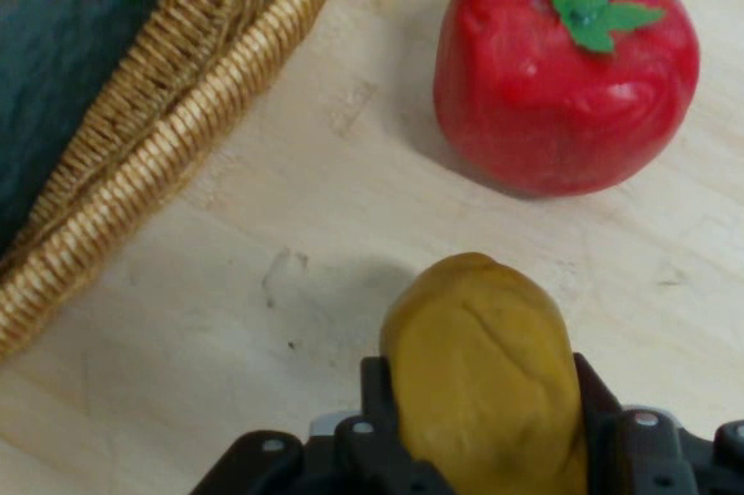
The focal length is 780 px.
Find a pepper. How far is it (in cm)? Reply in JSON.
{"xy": [567, 90], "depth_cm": 21.6}
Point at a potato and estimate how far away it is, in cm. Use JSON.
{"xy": [488, 386], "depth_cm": 16.8}
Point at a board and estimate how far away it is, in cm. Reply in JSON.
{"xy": [195, 424], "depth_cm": 25.2}
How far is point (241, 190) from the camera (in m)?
0.269
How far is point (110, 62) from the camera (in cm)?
22.5
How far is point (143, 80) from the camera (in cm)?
27.0
